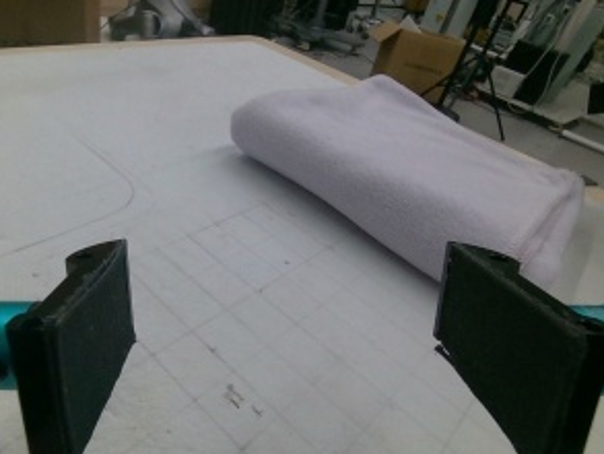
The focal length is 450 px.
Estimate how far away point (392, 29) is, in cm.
256.4
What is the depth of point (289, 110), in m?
0.275
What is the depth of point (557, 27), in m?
2.785
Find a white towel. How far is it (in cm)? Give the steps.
Location: (427, 182)
Endpoints: (258, 98), (560, 255)
Apparent size = sqrt((560 - 258)**2 + (255 - 98)**2) = 340 px
True size ~ 18.6 cm
Distance from the camera = focal length * true size / apparent size = 450 * 18.6 / 340 = 24.6 cm
